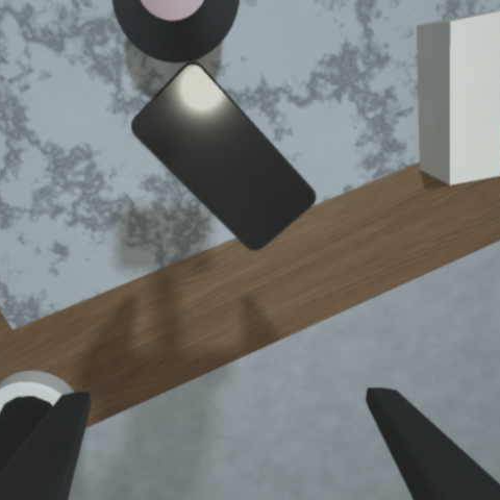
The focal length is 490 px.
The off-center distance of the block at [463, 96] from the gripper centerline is 18.2 centimetres to the right.
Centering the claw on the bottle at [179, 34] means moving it 1.3 centimetres to the left and 8.9 centimetres up.
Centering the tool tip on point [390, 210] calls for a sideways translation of 16.8 centimetres to the right.
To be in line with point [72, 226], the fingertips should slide 10.9 centimetres to the left.
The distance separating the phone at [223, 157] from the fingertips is 29.7 centimetres.
